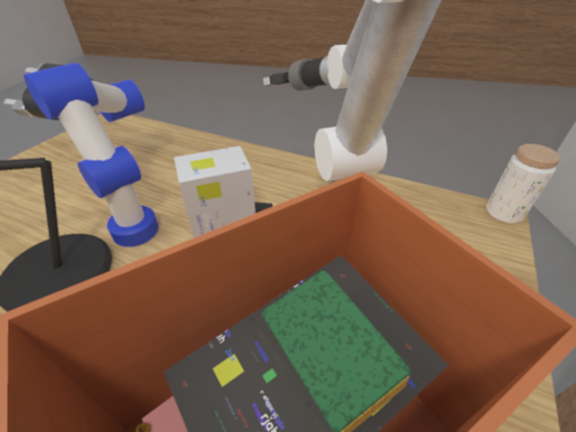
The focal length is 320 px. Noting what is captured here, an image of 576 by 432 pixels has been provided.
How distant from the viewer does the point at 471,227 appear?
0.580 m

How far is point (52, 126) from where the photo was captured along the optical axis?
2329 millimetres

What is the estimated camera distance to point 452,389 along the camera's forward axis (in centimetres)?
31.2

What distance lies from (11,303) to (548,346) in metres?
0.590

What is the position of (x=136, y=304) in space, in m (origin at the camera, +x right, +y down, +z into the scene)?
(-0.116, 0.068, 0.248)

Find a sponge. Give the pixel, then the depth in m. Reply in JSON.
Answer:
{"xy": [336, 352], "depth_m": 0.227}

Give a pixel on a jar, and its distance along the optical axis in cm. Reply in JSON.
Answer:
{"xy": [522, 183], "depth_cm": 53.1}

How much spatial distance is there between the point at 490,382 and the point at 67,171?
81.7 cm

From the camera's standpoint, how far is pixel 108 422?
30.0 centimetres

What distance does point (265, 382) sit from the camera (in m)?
0.259

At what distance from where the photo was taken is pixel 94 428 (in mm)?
260

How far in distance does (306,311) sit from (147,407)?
0.730ft

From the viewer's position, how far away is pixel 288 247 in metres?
0.314

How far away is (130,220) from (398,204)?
0.423 m

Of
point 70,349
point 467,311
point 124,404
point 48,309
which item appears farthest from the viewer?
point 124,404

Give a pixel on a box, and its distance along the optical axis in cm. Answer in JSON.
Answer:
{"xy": [215, 188], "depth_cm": 44.0}

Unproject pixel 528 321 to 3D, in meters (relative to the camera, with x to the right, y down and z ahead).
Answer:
(0.162, 0.071, 0.219)

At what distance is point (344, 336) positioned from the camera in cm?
23.3

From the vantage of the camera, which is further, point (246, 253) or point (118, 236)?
point (118, 236)

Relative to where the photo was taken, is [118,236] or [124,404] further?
[118,236]
